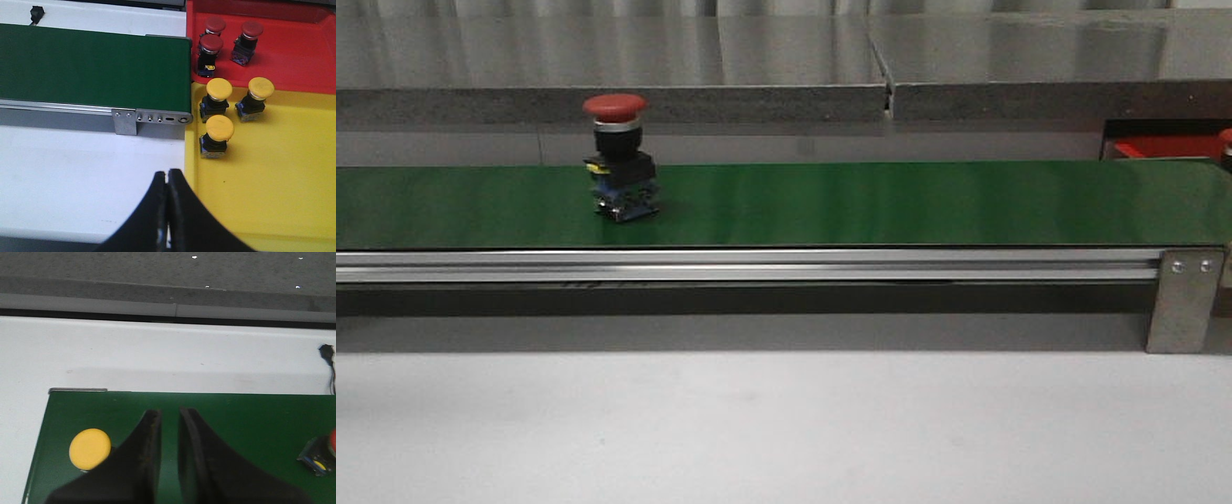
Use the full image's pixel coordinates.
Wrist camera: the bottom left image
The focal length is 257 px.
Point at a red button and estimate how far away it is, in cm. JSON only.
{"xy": [321, 454], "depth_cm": 31.0}
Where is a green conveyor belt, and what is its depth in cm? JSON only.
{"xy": [241, 420], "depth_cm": 33.9}
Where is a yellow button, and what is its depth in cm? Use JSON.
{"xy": [90, 448], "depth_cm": 25.5}
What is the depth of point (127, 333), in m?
0.48
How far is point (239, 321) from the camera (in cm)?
51.0
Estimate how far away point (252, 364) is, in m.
0.46
